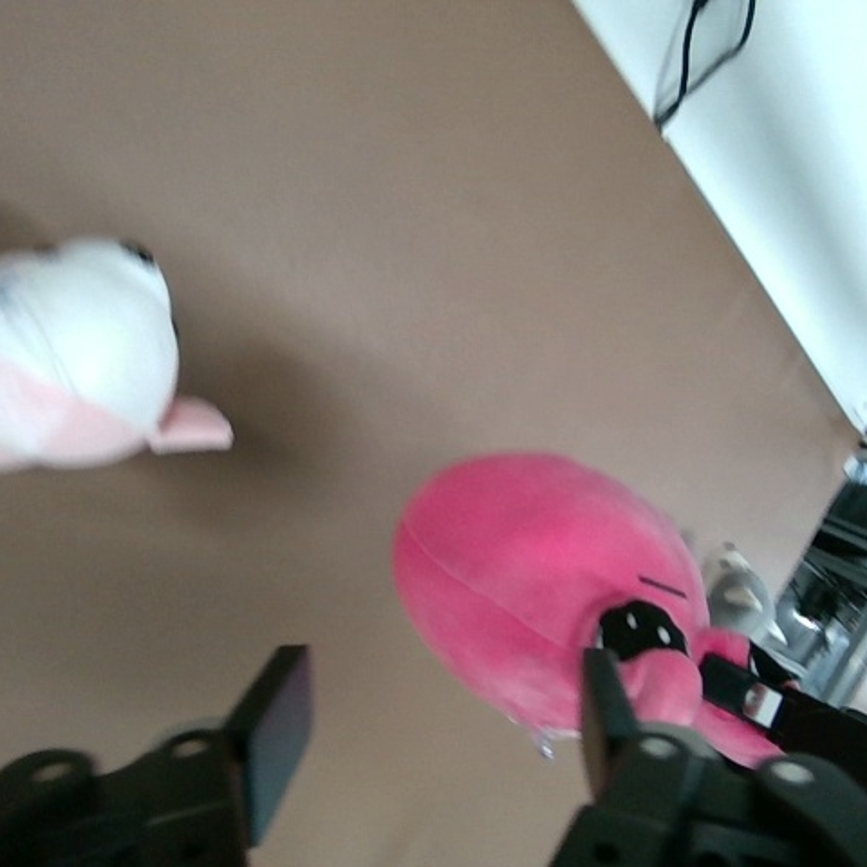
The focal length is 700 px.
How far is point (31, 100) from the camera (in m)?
0.389
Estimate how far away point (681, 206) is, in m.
0.739
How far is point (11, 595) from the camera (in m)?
0.465
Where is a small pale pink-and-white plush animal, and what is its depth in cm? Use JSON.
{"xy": [60, 353], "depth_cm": 30.2}
